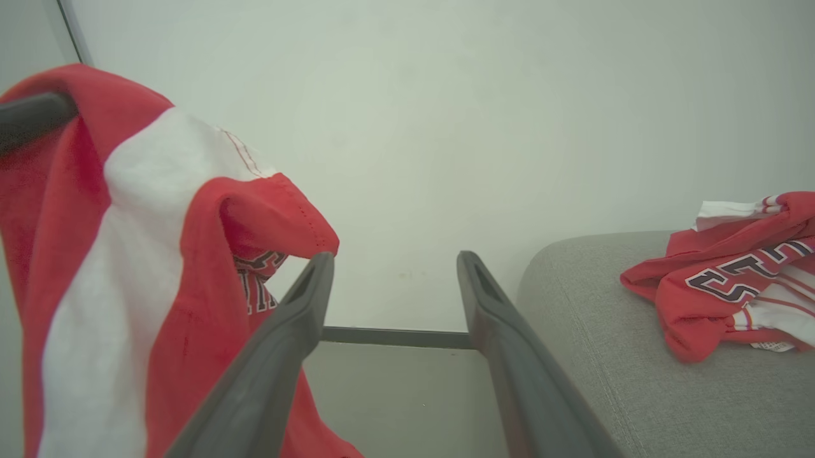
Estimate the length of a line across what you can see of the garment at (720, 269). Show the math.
Physical size ≈ 12.5 cm
Opposite edges: (713, 202), (729, 339)
Apparent size = √((729 − 713)² + (339 − 202)²) = 138 px
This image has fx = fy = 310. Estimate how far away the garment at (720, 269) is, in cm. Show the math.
Depth = focal length × physical size / apparent size = 310 × 12.5 / 138 = 28.1 cm
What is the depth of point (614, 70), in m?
0.466
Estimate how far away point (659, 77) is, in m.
0.457
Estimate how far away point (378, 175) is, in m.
0.619
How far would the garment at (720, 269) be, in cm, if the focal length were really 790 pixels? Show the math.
Depth = focal length × physical size / apparent size = 790 × 12.5 / 138 = 71.6 cm
